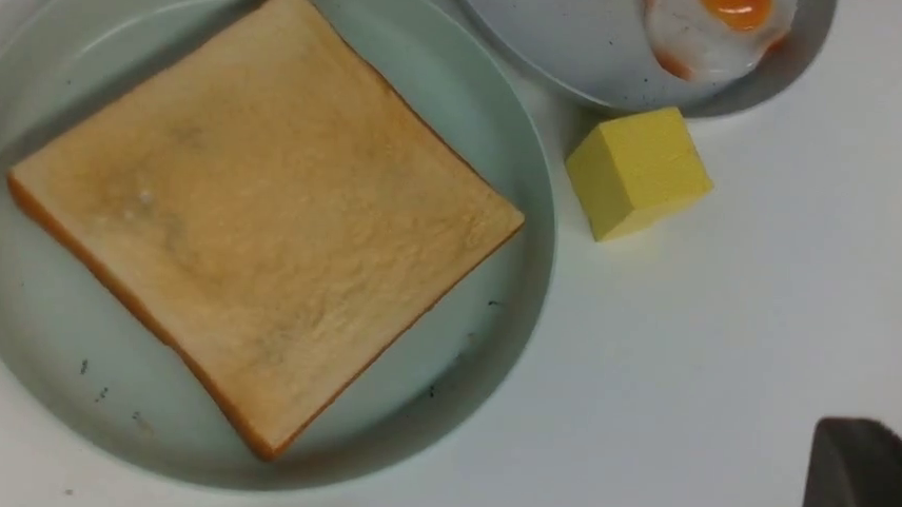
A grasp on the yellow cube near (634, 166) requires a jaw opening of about 5 cm.
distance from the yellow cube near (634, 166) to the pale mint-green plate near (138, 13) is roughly 18 cm
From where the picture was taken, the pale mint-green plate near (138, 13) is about 32 cm away.
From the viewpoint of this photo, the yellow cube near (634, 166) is 34 cm away.
